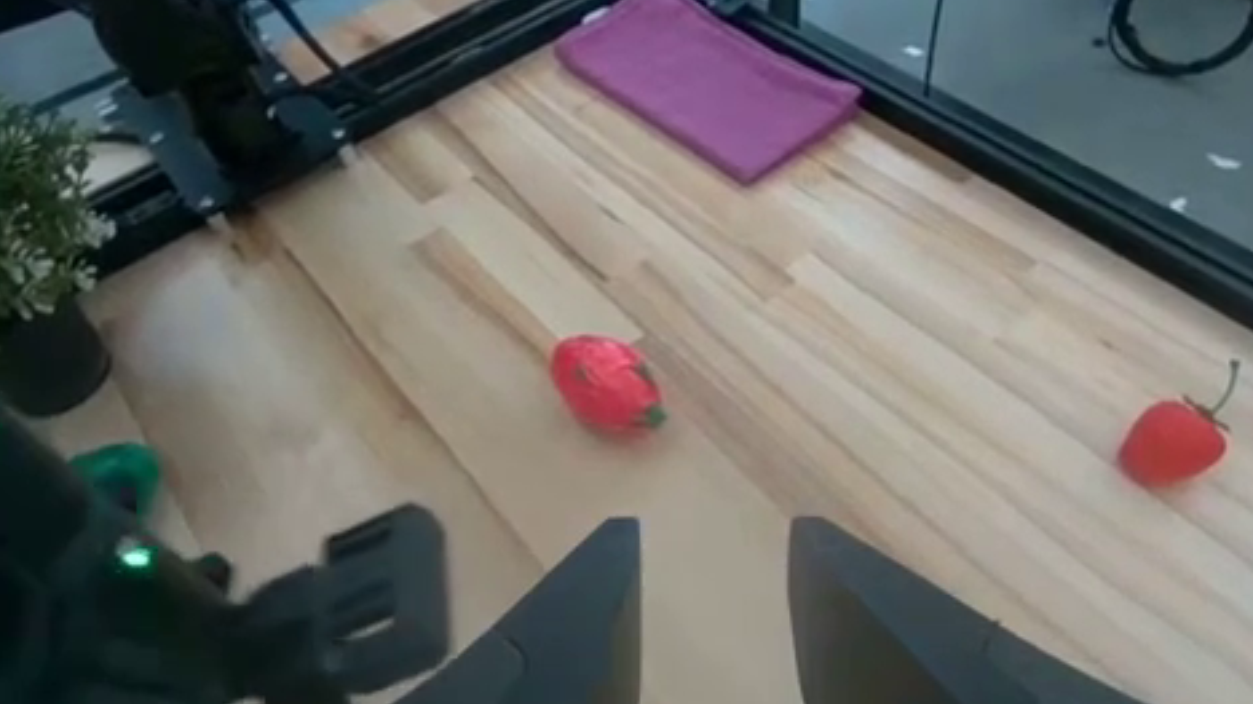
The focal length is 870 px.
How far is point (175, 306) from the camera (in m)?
0.584
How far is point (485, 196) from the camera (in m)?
0.621
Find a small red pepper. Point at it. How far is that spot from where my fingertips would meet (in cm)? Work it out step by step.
Where the fingertips would meet: at (728, 542), depth ≈ 10.9 cm
Small red pepper: at (1176, 443), depth ≈ 42.1 cm
Ahead = object depth − fingertip depth = 42.1 − 10.9 = 31.2 cm
Right of the fingertips ≈ 25.0 cm
Down from the fingertips ≈ 0.5 cm
Straight-line distance = √(ahead² + right² + down²) = √(31.2² + 25.0² + 0.5²) = 40.0 cm
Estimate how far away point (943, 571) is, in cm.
42.2
